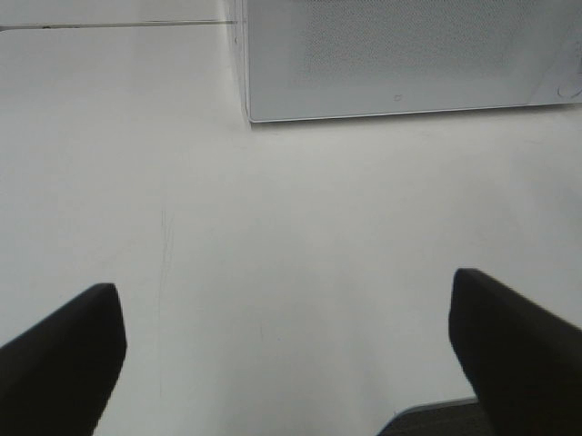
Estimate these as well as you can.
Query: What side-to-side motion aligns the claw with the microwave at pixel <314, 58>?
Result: Looks like 3.1 cm to the right.
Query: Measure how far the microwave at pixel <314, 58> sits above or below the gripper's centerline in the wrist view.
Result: Should be 4.2 cm up.
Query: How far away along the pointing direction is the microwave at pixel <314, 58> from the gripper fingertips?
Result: The microwave at pixel <314, 58>: 38.6 cm.
